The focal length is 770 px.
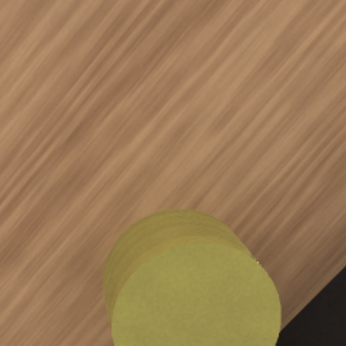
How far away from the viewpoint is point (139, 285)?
153 mm

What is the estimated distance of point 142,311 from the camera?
15.5cm

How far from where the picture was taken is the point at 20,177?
17.1cm

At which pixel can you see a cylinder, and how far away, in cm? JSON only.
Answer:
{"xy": [189, 305], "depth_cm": 15.6}

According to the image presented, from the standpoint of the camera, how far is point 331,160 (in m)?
0.182

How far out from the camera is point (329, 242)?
0.186 m
